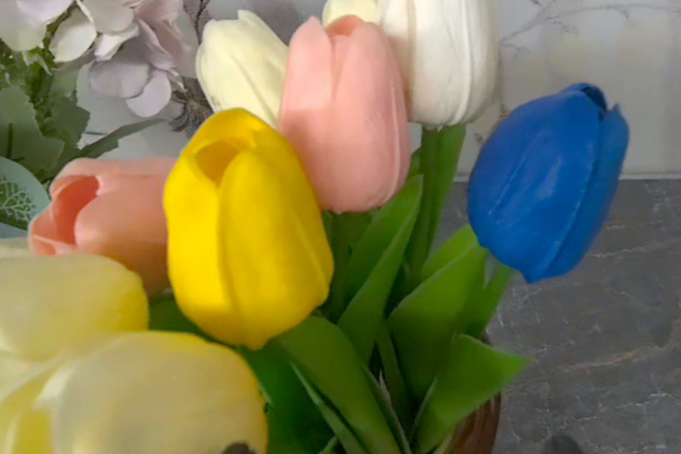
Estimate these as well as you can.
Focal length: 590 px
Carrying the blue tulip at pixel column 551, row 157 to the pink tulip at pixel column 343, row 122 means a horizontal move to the left in the frame.
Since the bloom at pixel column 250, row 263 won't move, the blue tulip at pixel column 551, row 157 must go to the left in the image to meet it.
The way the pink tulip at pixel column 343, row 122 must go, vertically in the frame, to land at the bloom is down.
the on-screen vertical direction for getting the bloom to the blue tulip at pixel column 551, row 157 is up
